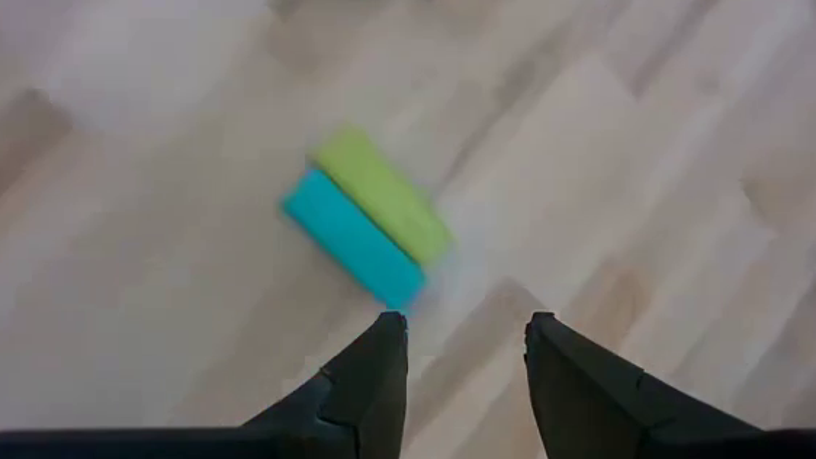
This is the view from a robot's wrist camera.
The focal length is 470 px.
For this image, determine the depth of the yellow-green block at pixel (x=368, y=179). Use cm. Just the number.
22.2
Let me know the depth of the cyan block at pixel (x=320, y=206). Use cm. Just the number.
21.6
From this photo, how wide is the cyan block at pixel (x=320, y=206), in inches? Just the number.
0.9
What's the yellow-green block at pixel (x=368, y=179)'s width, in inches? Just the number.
1.0
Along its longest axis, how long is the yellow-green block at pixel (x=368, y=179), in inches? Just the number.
3.0
